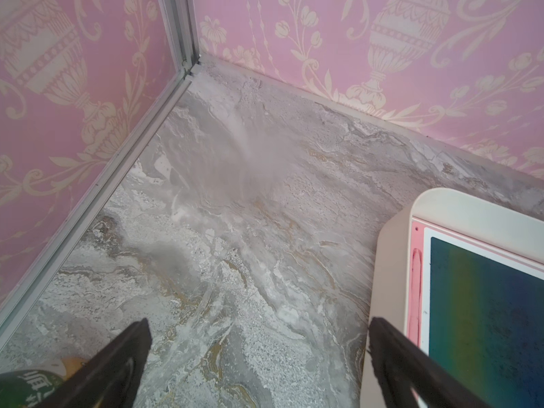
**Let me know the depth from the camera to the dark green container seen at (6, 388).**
Around 12.6 cm.

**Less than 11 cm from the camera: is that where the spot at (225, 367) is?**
No.

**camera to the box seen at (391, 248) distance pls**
Around 25.4 cm.

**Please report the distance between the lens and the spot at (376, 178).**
Around 33.8 cm.

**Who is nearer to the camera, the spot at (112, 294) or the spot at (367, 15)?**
The spot at (112, 294).

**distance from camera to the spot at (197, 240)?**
Around 26.5 cm.

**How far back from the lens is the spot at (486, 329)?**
Around 26.4 cm.

